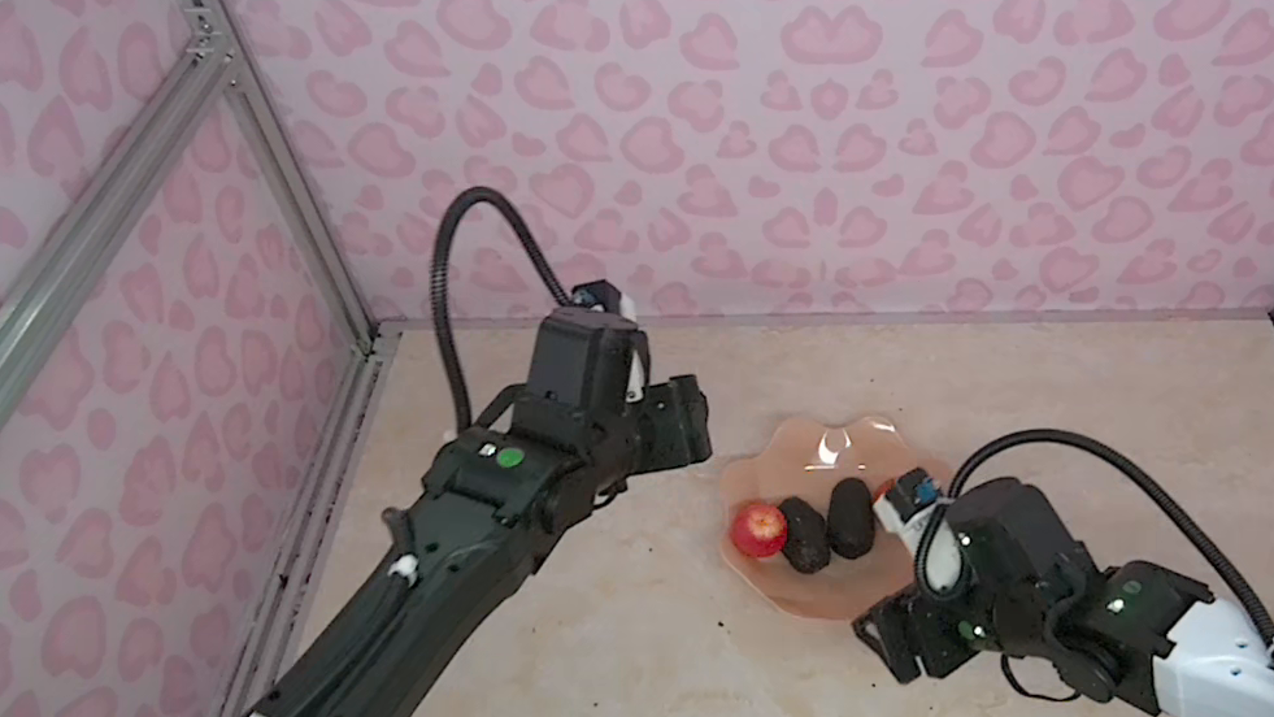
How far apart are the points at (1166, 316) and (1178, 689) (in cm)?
80.5
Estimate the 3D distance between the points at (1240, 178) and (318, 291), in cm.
109.6
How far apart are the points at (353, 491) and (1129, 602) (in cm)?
84.4
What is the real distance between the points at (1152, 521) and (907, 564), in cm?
39.3
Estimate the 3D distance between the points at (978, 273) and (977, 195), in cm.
11.9
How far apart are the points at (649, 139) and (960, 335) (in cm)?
45.1
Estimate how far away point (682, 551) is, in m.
1.02
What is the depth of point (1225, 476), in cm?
108.5
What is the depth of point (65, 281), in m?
0.72
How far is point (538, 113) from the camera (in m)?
1.04
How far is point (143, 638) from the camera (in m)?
0.87
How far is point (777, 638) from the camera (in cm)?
95.7
